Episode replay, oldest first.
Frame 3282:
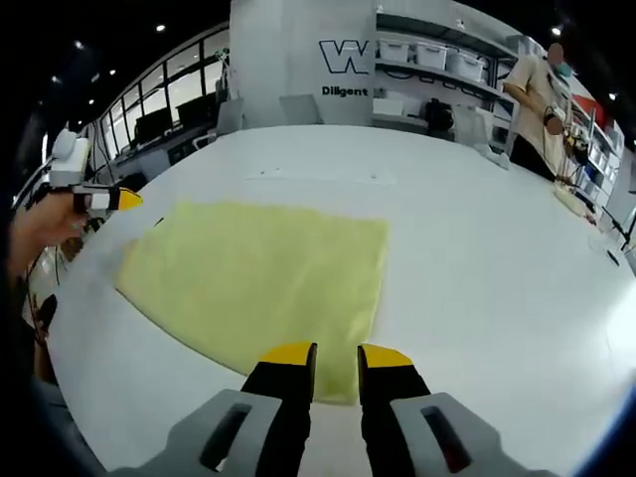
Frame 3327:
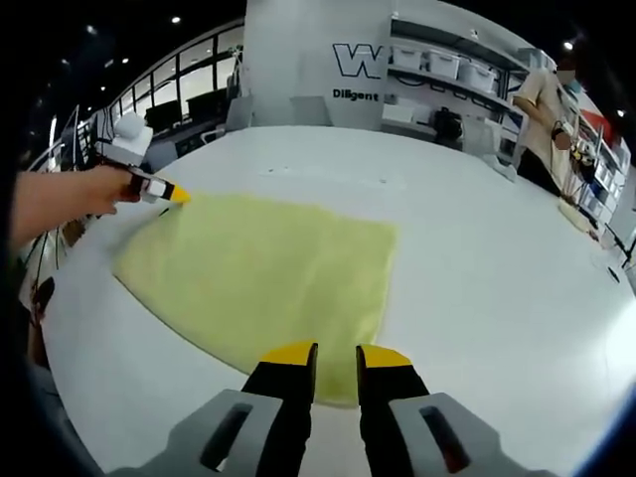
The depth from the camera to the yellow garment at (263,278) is 18.9cm.
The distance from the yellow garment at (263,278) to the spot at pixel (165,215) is 24.5cm.
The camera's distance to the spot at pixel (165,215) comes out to 26.9cm.
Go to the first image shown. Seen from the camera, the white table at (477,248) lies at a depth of 23.4cm.
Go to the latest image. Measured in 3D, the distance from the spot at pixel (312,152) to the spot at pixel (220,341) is 49.2cm.
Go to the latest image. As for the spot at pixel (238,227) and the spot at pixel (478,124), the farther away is the spot at pixel (478,124).
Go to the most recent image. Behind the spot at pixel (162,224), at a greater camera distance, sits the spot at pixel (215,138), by 152.5cm.
